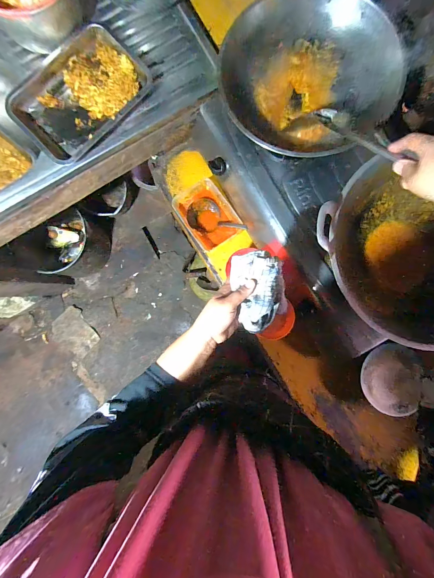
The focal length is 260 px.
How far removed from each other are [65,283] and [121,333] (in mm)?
385

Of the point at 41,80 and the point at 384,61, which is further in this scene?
the point at 41,80

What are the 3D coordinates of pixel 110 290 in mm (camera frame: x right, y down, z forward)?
(-567, 6, 1403)

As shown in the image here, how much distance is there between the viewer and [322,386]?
673mm

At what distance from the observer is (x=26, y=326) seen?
4.357ft

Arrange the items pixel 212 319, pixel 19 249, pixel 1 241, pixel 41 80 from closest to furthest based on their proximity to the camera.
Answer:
1. pixel 212 319
2. pixel 41 80
3. pixel 1 241
4. pixel 19 249

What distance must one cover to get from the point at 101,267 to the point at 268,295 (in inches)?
48.25

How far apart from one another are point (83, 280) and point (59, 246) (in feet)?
0.660

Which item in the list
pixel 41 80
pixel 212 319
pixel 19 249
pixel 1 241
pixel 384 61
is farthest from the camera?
pixel 19 249

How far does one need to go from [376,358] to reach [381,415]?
132 mm

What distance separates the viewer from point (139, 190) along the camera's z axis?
1380 millimetres

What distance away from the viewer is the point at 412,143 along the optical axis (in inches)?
12.72

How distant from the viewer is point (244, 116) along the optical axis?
567 mm

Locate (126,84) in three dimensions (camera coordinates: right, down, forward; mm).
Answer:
(-209, -471, 609)

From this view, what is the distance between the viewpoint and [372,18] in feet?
1.671

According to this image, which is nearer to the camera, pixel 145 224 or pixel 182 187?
pixel 182 187

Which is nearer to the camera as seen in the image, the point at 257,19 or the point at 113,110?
the point at 257,19

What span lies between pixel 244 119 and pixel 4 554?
703 mm

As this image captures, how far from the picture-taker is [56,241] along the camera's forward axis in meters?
1.286

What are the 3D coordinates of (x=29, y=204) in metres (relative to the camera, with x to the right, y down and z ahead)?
(-0.457, -0.206, 0.644)

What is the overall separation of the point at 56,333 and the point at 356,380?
1346 millimetres

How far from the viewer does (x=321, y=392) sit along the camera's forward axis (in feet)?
2.211

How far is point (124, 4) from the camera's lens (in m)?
0.606
